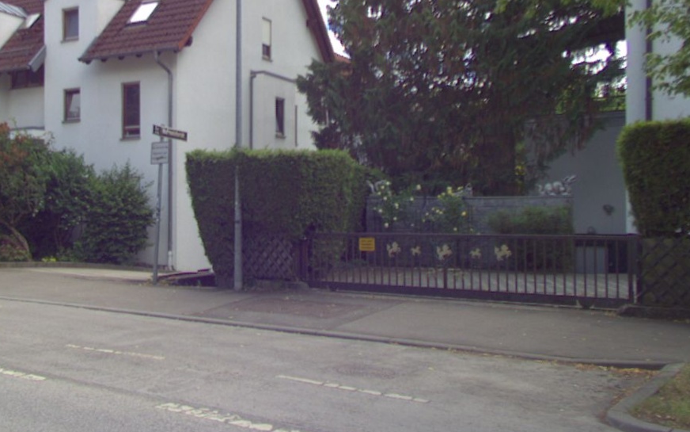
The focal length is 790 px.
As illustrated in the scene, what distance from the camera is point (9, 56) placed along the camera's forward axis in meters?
23.6

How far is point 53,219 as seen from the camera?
21462mm

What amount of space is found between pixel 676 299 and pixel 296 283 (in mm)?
5482

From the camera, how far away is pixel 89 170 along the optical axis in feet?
68.4

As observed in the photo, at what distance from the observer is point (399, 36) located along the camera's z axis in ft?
65.7

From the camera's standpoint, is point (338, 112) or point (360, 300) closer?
point (360, 300)

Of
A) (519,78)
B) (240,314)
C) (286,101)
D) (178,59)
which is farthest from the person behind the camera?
(286,101)

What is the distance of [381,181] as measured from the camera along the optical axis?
61.9ft

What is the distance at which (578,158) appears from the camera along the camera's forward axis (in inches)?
843

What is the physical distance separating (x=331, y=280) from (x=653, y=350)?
19.4ft

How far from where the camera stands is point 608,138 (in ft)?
69.2

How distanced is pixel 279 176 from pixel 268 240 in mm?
1170

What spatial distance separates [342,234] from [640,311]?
446 cm

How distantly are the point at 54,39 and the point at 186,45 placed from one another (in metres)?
4.89

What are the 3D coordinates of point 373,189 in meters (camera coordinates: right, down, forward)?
(0.59, -0.56, 18.09)

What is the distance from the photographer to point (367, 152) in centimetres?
2261

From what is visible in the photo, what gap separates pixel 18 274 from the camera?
16790 mm

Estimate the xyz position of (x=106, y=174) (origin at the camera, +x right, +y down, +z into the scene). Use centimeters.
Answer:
(-696, -115, 2232)

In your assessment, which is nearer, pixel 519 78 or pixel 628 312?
pixel 628 312

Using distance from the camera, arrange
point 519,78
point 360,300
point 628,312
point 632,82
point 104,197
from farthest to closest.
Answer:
point 104,197, point 519,78, point 632,82, point 360,300, point 628,312

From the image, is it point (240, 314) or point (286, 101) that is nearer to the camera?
point (240, 314)

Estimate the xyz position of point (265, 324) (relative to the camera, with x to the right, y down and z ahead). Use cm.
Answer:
(-108, 142, 1067)

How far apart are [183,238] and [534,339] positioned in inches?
549
